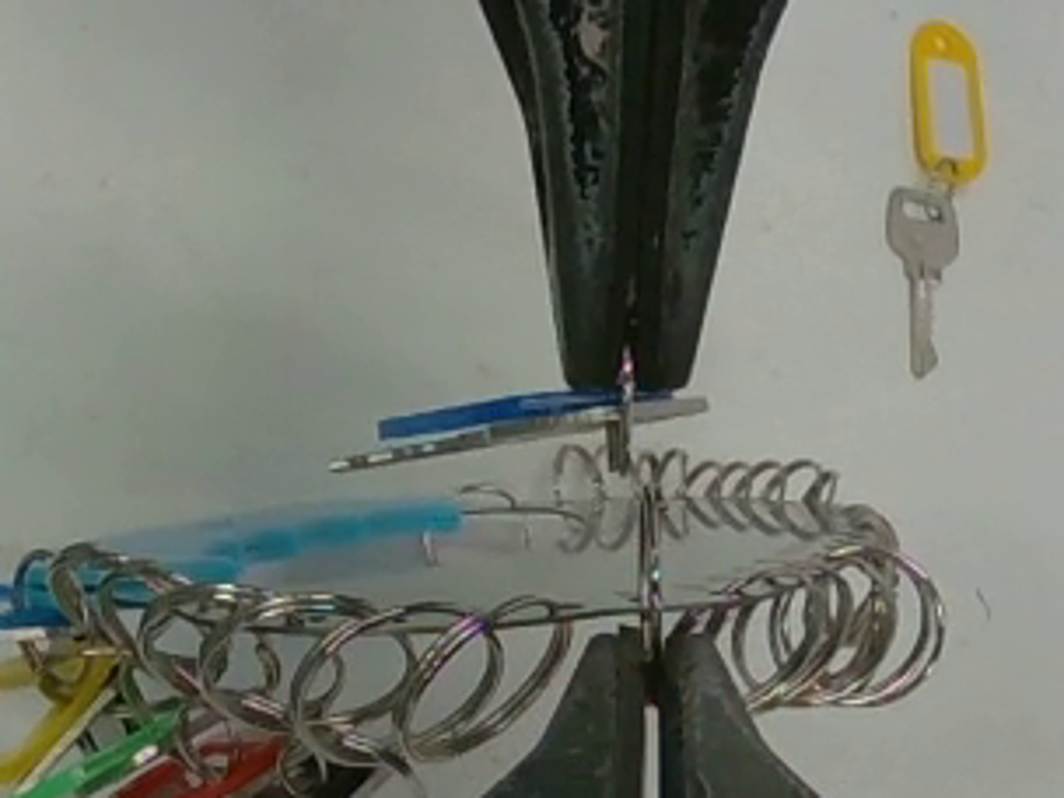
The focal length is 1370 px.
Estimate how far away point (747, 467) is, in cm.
33.7
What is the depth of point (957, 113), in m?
0.39
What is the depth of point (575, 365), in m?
0.13
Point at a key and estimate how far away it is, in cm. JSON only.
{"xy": [918, 239], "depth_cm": 37.8}
